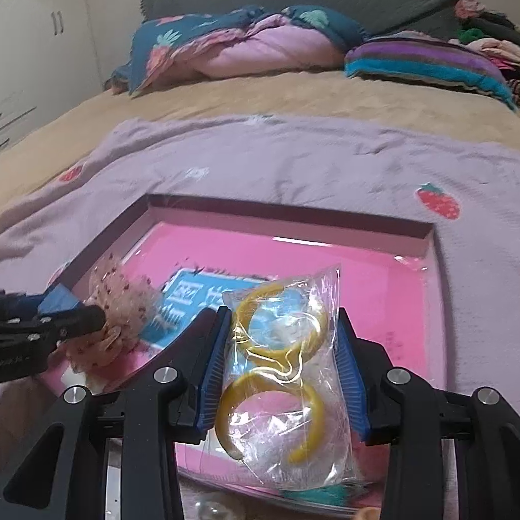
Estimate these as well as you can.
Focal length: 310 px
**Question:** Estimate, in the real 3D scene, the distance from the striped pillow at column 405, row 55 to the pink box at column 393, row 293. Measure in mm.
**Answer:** approx. 963 millimeters

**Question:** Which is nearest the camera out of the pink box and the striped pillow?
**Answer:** the pink box

